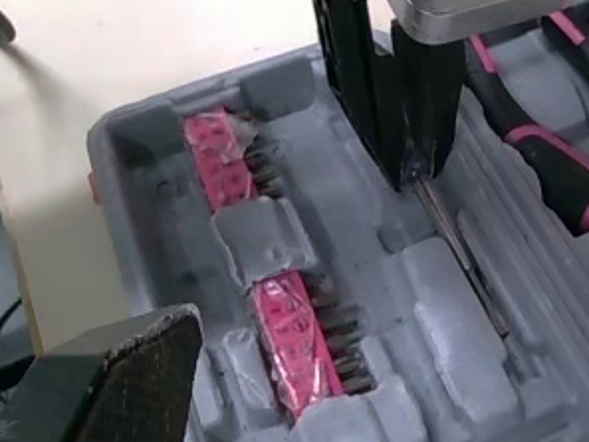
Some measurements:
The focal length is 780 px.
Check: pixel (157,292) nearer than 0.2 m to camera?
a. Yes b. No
b. No
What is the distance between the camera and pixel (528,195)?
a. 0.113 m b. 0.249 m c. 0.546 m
b. 0.249 m
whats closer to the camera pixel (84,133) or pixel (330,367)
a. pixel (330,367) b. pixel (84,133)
a. pixel (330,367)
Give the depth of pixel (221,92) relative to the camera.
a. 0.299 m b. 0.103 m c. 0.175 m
a. 0.299 m
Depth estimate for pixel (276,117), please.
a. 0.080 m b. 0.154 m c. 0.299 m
c. 0.299 m
